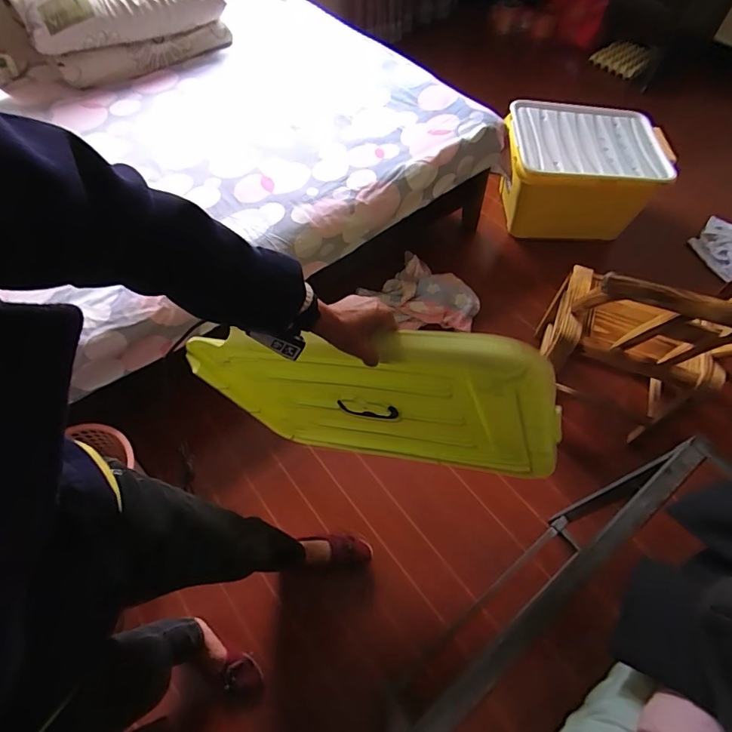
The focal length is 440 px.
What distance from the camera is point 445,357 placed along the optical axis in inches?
21.35

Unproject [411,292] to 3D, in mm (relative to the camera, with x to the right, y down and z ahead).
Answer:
(148, -239, 1442)

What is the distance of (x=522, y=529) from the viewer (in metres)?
1.145

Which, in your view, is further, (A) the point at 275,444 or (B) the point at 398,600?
(A) the point at 275,444

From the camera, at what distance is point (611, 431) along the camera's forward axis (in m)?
1.232

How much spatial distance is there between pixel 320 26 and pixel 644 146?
1.193 metres

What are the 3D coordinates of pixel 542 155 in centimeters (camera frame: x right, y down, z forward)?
(56.9, -68.1, 143.4)

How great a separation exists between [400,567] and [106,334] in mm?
916

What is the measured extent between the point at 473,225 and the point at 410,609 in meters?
1.234

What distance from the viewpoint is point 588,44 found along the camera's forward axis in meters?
2.052

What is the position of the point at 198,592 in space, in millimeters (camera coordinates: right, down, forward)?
(-409, 551, 1082)

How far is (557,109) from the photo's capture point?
1.522 meters

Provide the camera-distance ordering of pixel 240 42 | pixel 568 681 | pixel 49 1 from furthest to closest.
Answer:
pixel 240 42 → pixel 49 1 → pixel 568 681

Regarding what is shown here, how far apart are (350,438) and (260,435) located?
0.410 metres

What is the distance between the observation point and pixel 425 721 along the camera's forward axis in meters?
0.523

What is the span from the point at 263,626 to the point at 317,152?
1304 millimetres

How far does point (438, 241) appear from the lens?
163.7cm

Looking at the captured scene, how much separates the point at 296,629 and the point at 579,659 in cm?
79.0

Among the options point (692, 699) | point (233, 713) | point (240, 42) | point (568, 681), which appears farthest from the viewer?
point (240, 42)

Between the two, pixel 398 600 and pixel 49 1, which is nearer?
pixel 398 600

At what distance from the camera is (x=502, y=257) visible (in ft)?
5.215

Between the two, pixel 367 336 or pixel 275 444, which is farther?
pixel 275 444

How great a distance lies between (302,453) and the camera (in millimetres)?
1285
